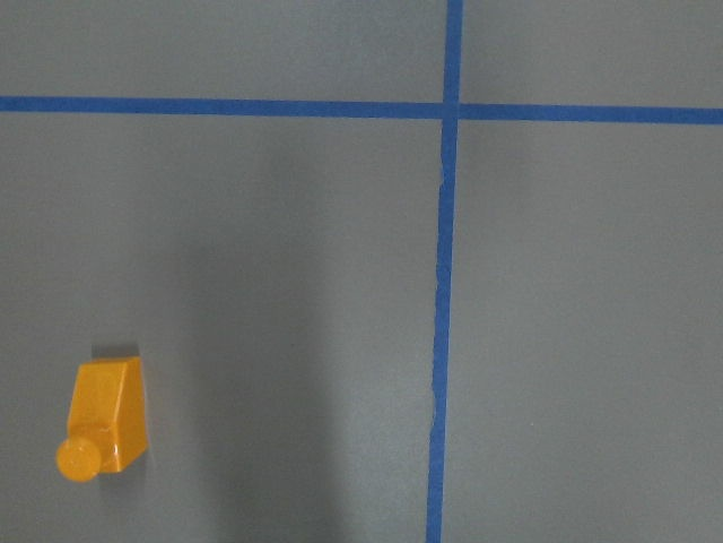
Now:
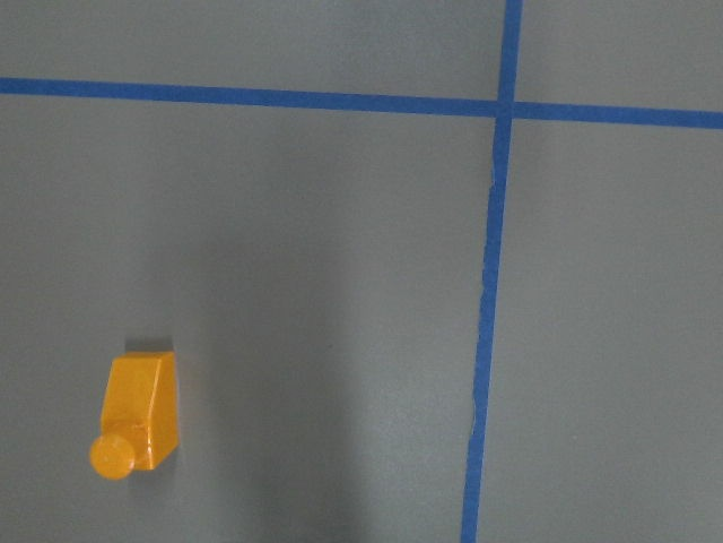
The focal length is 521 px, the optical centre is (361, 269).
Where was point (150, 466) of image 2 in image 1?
[117, 468]
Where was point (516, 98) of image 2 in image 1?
[461, 100]
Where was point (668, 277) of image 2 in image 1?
[613, 266]
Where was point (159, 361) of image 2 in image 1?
[125, 366]
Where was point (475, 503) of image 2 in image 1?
[439, 493]
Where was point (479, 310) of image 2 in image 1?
[435, 304]
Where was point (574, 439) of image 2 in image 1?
[531, 426]
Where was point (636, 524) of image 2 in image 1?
[595, 507]
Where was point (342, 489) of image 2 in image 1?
[310, 484]
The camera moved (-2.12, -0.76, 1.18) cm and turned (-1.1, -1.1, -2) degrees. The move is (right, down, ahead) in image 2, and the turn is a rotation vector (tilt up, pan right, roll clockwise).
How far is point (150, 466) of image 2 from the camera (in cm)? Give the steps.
Same point in image 1: (117, 468)
Lens distortion: small
Corrected for the turn = (117, 468) rotated by (1.1, 1.1, 2) degrees = (124, 447)
Disparity in x = 124 - 150 = -26 px
Pixels from centre = 124 - 361 = -237 px
Depth = (focal length · move right - pixels from centre · move ahead) / disparity = (521 · (-2.12) - (-237) · 1.18) / (-26) = (-1104.52 - (-279.66)) / (-26) = -824.86 / (-26) = 31.7 cm
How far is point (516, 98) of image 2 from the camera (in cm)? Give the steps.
Same point in image 1: (461, 100)
Lens distortion: small
Corrected for the turn = (461, 100) rotated by (1.1, 1.1, 2) degrees = (478, 92)
Disparity in x = 478 - 516 = -38 px
Pixels from centre = 478 - 361 = 117 px
Depth = (focal length · move right - pixels from centre · move ahead) / disparity = (521 · (-2.12) - 117 · 1.18) / (-38) = (-1104.52 - 138.06) / (-38) = -1242.58 / (-38) = 32.7 cm
